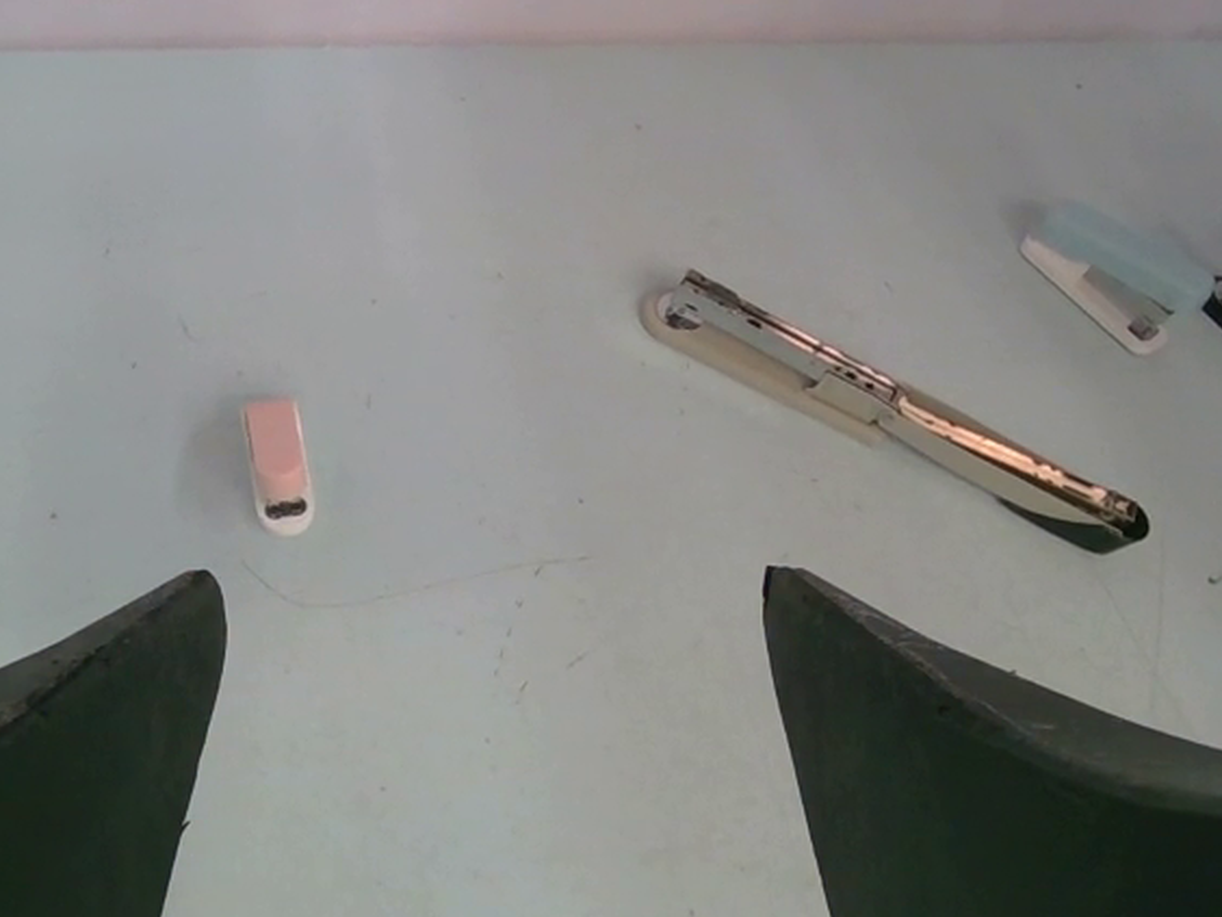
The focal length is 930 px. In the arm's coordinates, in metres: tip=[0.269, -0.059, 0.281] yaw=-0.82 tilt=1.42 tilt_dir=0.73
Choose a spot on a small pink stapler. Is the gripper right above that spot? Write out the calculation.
Small pink stapler: pixel (271, 417)
Spot straight below the gripper: (424, 857)
Offset right in the picture ~ -0.079 m
Offset up in the picture ~ 0.188 m
Picture right, in the arm's axes = (cos(yaw), sin(yaw)) = (cos(-0.82), sin(-0.82)) = (0.682, -0.731)
Picture up, in the arm's axes = (-sin(yaw), cos(yaw)) = (0.731, 0.682)
Move = offset right * picture right + offset up * picture up = -0.079 * (0.682, -0.731) + 0.188 * (0.731, 0.682) = (0.084, 0.186) m
Goal = tip + move = (0.269, -0.059) + (0.084, 0.186) = (0.353, 0.127) m
Distance to move = sqrt(0.084**2 + 0.186**2) = 0.204 m
Lined up (within 0.02 m)? 0.204 >= 0.02, so no
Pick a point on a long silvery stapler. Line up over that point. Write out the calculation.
Long silvery stapler: pixel (705, 321)
Spot straight below the gripper: (424, 857)
Offset right in the picture ~ 0.145 m
Offset up in the picture ~ 0.277 m
Picture right, in the arm's axes = (cos(yaw), sin(yaw)) = (cos(-0.82), sin(-0.82)) = (0.682, -0.731)
Picture up, in the arm's axes = (-sin(yaw), cos(yaw)) = (0.731, 0.682)
Move = offset right * picture right + offset up * picture up = 0.145 * (0.682, -0.731) + 0.277 * (0.731, 0.682) = (0.301, 0.083) m
Goal = tip + move = (0.269, -0.059) + (0.301, 0.083) = (0.570, 0.024) m
Distance to move = sqrt(0.301**2 + 0.083**2) = 0.312 m
Lined up before moving (within 0.02 m)? 0.312 >= 0.02, so no
